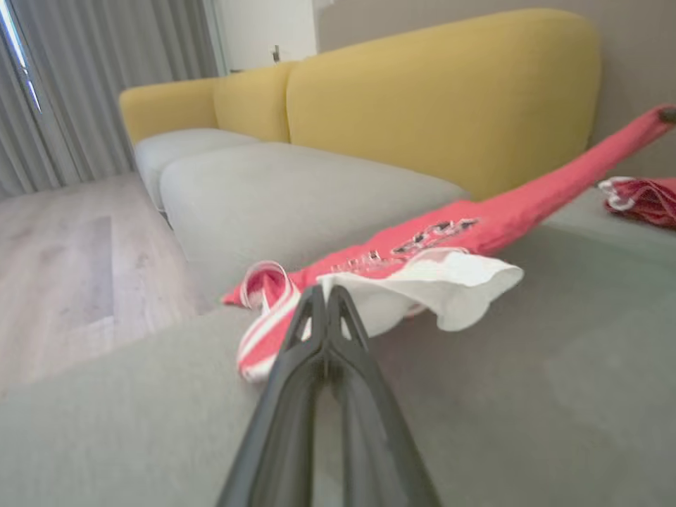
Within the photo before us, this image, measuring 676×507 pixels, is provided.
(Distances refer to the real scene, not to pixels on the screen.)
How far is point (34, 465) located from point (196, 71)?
3555 millimetres

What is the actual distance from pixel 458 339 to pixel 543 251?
0.632ft

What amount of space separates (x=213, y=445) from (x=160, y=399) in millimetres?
69

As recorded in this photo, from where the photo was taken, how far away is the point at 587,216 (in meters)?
0.476

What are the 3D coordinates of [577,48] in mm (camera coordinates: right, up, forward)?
(481, 413, 701)

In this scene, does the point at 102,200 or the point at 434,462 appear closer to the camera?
the point at 434,462

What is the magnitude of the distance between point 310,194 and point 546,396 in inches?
22.45

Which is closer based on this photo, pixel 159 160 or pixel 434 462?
pixel 434 462

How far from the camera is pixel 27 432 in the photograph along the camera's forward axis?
0.748 feet

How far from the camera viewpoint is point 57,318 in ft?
3.311

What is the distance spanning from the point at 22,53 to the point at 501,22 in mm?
3346

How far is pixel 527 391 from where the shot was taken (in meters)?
0.222

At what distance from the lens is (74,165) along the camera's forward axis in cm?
281.1

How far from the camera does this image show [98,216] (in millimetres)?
1936

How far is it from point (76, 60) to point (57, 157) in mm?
780

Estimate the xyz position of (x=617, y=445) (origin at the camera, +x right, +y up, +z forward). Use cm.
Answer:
(15.8, -10.8, 18.8)

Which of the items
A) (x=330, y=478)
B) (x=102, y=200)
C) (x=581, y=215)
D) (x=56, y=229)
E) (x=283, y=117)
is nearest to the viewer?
(x=330, y=478)

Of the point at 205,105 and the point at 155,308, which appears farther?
the point at 205,105

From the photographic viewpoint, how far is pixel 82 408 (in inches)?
9.57

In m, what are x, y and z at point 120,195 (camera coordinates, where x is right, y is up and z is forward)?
(-1.501, 0.404, 2.309)

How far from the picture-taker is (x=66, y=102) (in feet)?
8.696

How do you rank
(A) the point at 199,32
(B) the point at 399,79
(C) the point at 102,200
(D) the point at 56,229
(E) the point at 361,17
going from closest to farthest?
(B) the point at 399,79 → (E) the point at 361,17 → (D) the point at 56,229 → (C) the point at 102,200 → (A) the point at 199,32

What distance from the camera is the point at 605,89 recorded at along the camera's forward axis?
31.08 inches
